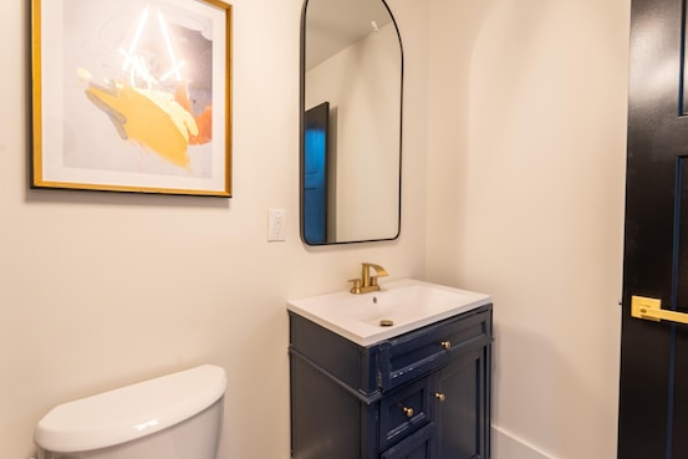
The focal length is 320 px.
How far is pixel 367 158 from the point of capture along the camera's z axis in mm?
1566

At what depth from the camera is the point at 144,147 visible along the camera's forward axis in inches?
36.8

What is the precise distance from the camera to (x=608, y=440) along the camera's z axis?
128 centimetres

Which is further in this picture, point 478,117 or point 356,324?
point 478,117

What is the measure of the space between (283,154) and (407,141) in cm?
77

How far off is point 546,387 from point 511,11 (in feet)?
5.50

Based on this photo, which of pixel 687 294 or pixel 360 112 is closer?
pixel 687 294

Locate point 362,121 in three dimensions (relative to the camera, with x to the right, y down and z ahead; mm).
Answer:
(84, -523, 1528)

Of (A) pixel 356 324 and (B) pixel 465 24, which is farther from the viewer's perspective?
(B) pixel 465 24

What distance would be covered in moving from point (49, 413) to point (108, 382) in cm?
14

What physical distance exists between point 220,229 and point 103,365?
0.52 m

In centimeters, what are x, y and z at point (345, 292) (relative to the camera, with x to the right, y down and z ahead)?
(0, 28, 144)

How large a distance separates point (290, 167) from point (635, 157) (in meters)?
1.16

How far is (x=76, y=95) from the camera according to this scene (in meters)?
0.83

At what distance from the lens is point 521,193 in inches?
58.1

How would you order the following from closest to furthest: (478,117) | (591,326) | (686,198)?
(686,198) → (591,326) → (478,117)

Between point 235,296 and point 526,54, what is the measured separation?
1599 mm

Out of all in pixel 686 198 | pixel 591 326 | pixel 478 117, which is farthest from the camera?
pixel 478 117

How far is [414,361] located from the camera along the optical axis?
3.55ft

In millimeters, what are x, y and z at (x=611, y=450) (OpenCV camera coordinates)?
(1008, 838, 1274)

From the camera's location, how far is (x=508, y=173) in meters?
1.52

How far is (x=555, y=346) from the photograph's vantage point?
55.2 inches

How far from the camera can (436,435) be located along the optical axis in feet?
3.83
